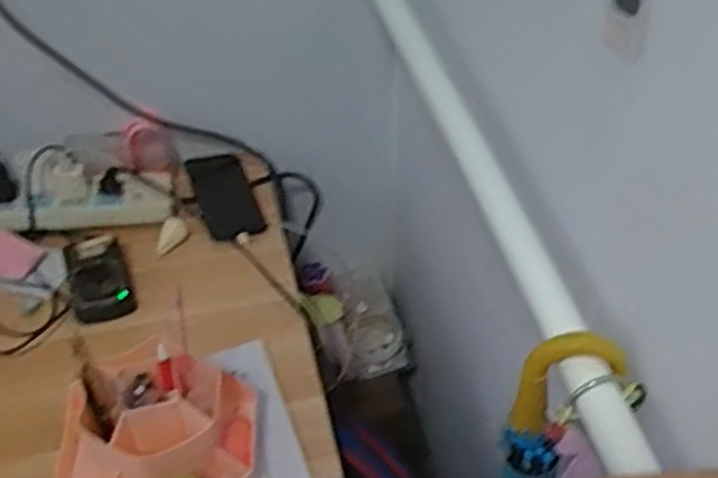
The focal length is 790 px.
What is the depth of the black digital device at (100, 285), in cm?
94.0
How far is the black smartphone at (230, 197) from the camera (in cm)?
106.2
